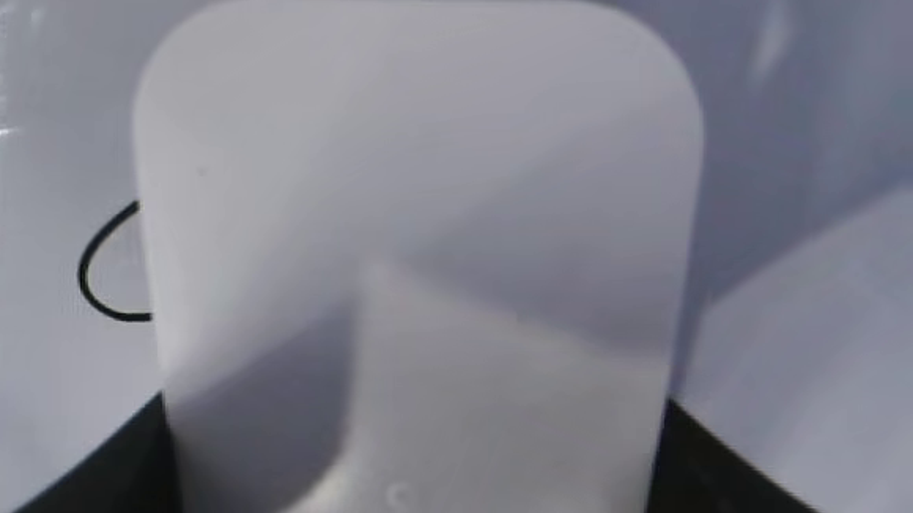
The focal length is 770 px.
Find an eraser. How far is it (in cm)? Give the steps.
Position in the image: (416, 306)
Edge pixels: (156, 331), (674, 331)
Span in the image = 674 − 156 = 518 px
Physical span ≈ 6.1 cm
Distance from the camera = focal length × physical span / span in the image = 770 × 6.1 / 518 = 9.1 cm
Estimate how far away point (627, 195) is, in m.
0.08
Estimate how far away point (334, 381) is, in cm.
9.3
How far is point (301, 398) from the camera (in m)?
0.09
